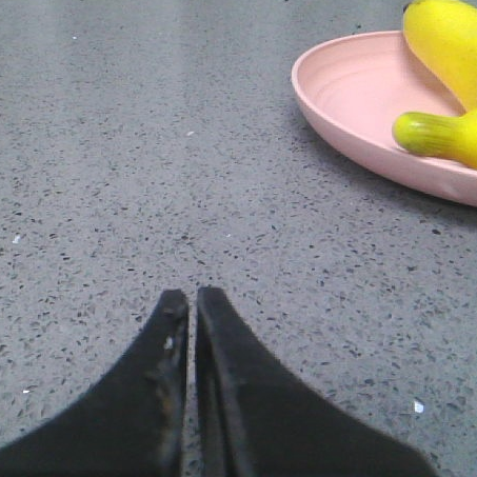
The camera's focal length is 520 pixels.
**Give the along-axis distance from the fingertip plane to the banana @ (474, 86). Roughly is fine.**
Approximately 181 millimeters.

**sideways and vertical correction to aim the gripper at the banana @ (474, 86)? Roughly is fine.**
153 millimeters right, 33 millimeters up.

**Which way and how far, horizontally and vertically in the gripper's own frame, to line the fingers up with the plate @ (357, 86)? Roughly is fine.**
111 millimeters right, 25 millimeters up.

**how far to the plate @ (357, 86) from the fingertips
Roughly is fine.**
Approximately 267 millimeters.

